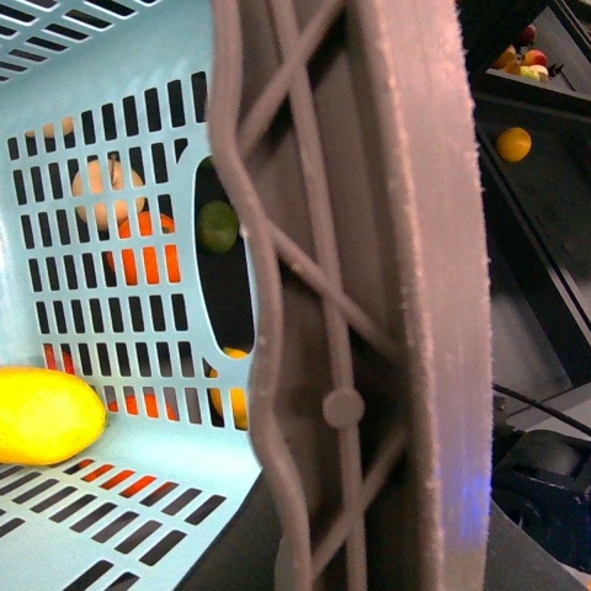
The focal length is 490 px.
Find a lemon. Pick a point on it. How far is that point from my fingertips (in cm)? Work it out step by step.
Where the fingertips would meet: at (346, 404), depth: about 10.2 cm
Lemon: at (15, 415), depth: about 27.2 cm
Ahead = object depth - fingertip depth = 27.2 - 10.2 = 17.0 cm
Right of the fingertips: about -17.0 cm
Down from the fingertips: about 4.2 cm
Distance = sqrt(ahead^2 + right^2 + down^2) = sqrt(17.0^2 + (-17.0)^2 + 4.2^2) = 24.4 cm
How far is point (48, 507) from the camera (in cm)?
25.6
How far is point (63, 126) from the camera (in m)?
0.276
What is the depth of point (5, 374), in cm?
27.9
